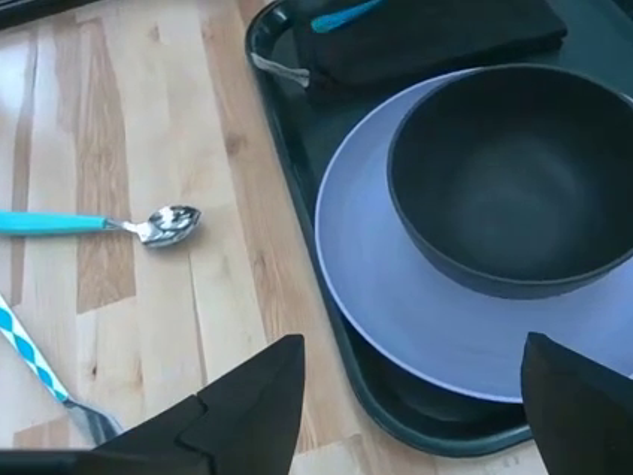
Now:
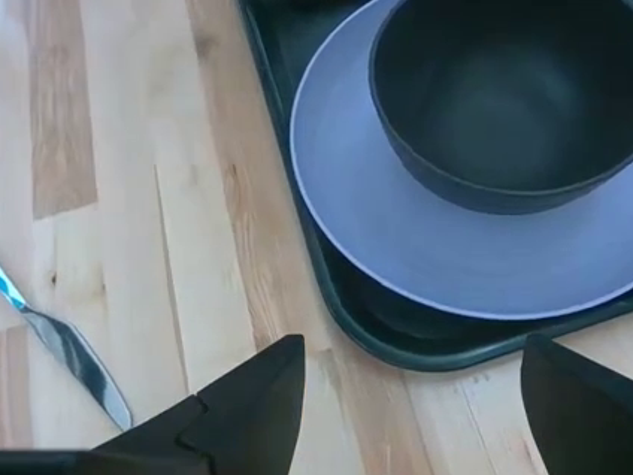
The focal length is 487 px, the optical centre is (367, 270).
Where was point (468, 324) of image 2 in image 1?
[493, 410]
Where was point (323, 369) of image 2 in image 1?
[353, 456]
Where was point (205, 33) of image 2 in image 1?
[234, 135]
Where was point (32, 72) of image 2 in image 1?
[79, 177]
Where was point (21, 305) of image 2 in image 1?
[64, 398]
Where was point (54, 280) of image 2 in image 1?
[94, 372]
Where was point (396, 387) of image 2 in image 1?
[427, 474]
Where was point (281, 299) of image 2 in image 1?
[310, 386]
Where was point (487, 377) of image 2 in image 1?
[517, 460]
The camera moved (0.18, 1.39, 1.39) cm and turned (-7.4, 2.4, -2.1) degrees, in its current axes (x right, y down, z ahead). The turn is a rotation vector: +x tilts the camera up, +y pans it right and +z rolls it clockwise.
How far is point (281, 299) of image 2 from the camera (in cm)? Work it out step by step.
Match in image 1: (310, 386)
Lens distortion: small
With the camera's turn undone = (310, 386) rotated by (7.4, -2.4, 2.1) degrees = (288, 319)
Disparity in y = 319 - 299 = 20 px
Pixels from centre = 319 - 270 = 49 px
Depth = (focal length * move down - pixels from centre * move ahead) / disparity = (487 * 1.39 - 49 * 1.39) / 20 = (676.93 - 68.11) / 20 = 608.82 / 20 = 30.4 cm
